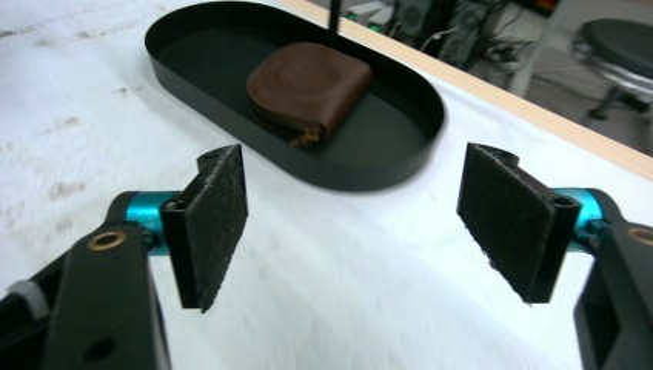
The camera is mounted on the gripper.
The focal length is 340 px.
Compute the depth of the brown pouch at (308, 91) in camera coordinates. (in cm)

Approximately 27.2 cm.

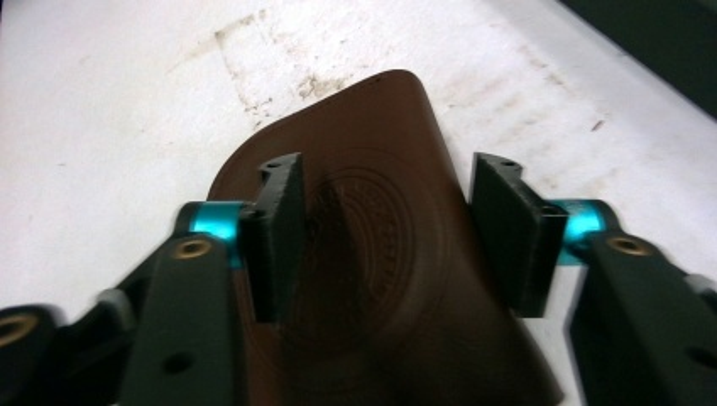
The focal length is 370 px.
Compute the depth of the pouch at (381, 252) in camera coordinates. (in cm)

Approximately 10.0 cm.

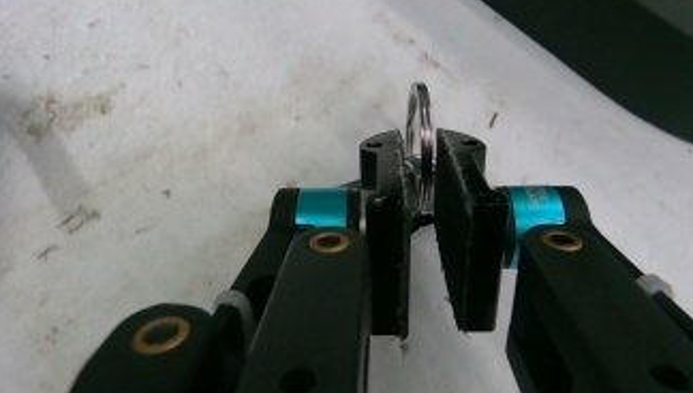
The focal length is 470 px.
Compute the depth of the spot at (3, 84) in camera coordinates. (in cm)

Approximately 13.0 cm.

